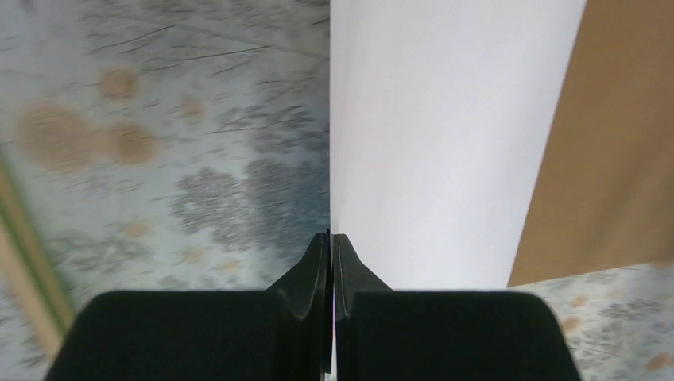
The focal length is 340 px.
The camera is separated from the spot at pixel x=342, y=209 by 26 centimeters.
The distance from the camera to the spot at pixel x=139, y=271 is 27 centimeters.
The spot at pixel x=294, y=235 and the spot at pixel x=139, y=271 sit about 13 centimeters from each other.
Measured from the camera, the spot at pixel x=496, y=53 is 25 centimeters away.
